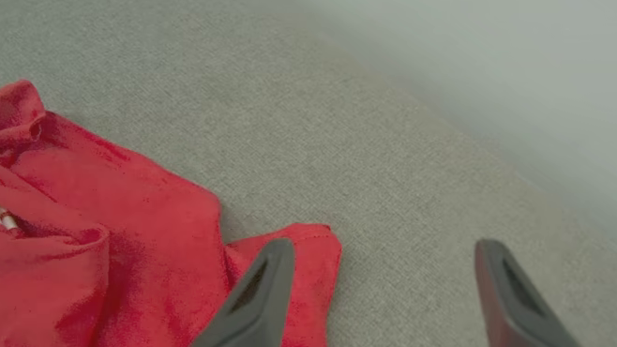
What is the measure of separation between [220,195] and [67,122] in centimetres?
10.9

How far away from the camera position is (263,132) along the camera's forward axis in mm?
334

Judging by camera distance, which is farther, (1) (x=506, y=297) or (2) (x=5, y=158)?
(2) (x=5, y=158)

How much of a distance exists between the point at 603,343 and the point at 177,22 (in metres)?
0.395

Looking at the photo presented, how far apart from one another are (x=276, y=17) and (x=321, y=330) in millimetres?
288

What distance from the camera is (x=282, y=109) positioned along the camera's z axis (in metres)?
0.350

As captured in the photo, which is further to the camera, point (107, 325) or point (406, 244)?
point (406, 244)

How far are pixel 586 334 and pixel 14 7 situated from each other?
48.4 cm

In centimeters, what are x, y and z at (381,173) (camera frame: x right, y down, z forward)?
(5.1, 0.0, 31.7)

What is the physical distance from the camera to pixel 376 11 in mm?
539

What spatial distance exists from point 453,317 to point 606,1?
286 mm

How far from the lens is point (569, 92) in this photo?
0.411 meters

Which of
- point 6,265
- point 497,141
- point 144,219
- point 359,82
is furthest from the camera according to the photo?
point 497,141

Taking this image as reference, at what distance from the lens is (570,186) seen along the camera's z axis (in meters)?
0.464

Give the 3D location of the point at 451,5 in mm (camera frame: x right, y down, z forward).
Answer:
(143, -169, 460)

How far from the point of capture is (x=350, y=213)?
29.4 centimetres

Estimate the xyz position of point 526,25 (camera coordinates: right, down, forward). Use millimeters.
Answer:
(200, -137, 410)

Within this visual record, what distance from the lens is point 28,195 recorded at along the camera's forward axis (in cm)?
25.9

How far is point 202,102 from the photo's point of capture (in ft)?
1.140

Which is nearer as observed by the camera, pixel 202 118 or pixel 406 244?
pixel 406 244

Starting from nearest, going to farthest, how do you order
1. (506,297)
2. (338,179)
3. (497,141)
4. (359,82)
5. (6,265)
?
(506,297) < (6,265) < (338,179) < (359,82) < (497,141)

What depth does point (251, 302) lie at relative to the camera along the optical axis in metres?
0.088

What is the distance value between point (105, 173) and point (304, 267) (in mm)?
131
